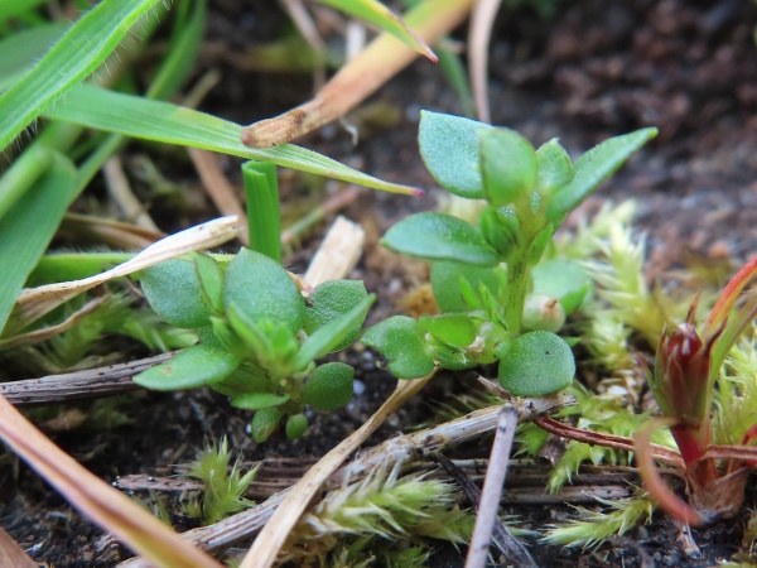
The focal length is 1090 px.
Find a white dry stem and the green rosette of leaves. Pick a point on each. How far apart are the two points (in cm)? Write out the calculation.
White dry stem: pixel (139, 261), depth ≈ 4.6 cm
Green rosette of leaves: pixel (496, 255), depth ≈ 4.3 cm
Offset in the image plane ≈ 1.5 cm
Depth offset = 4.6 − 4.3 = 0.3 cm
Distance = √(offset in the image plane² + depth offset²) = √(1.5² + 0.3²) = 1.5 cm
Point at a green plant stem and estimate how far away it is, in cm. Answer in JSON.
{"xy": [263, 208], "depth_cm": 4.9}
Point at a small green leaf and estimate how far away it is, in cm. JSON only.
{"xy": [440, 240], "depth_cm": 4.2}
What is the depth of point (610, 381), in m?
0.051
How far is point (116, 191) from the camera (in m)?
0.060
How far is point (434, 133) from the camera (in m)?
0.044
